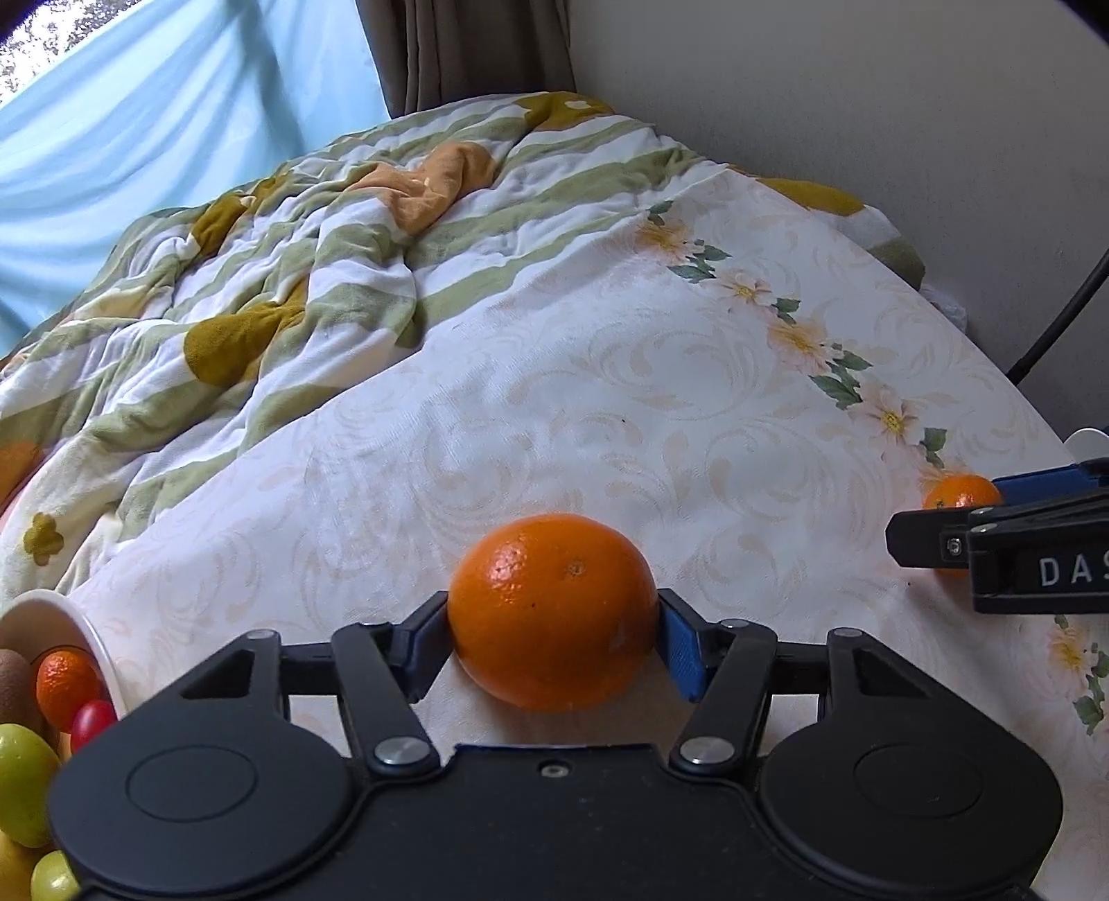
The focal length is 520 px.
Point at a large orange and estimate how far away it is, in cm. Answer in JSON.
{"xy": [552, 601], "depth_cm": 11.6}
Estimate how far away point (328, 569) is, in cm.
17.5
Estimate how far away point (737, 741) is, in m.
0.063
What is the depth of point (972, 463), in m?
0.173
